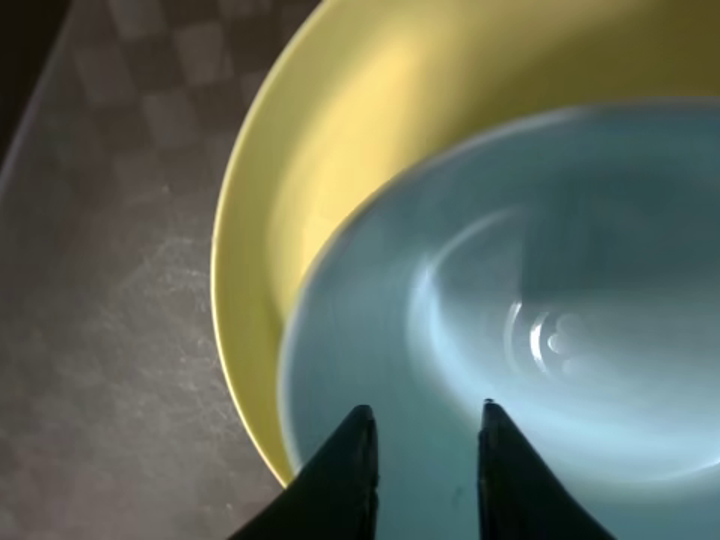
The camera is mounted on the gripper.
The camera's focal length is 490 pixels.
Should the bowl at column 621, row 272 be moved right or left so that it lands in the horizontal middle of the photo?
left
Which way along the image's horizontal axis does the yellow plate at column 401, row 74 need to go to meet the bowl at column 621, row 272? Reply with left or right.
right
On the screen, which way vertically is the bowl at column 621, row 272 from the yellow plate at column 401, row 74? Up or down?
down
